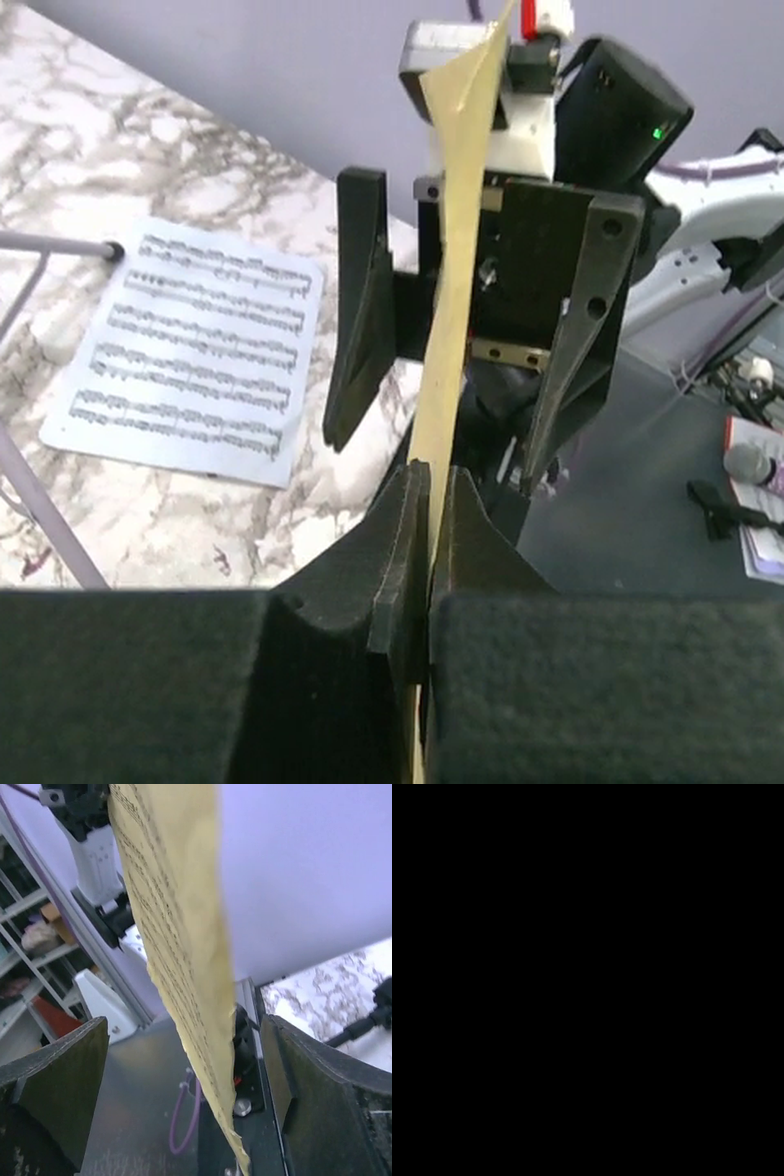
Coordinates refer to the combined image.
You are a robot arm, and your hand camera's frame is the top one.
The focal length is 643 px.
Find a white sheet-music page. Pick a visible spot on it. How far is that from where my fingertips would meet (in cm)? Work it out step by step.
Where the fingertips would meet: at (435, 481), depth ≈ 14.9 cm
White sheet-music page: at (200, 350), depth ≈ 63.6 cm
Forward = object depth − fingertip depth = 63.6 − 14.9 = 48.7 cm
Right of the fingertips ≈ -25.7 cm
Down from the fingertips ≈ -6.8 cm
Distance = √(forward² + right² + down²) = √(48.7² + (-25.7)² + (-6.8)²) = 55.5 cm
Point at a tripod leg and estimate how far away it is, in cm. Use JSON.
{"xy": [1, 443], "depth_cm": 37.3}
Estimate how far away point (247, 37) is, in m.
0.791
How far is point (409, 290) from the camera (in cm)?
31.3
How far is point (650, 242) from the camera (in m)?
0.410
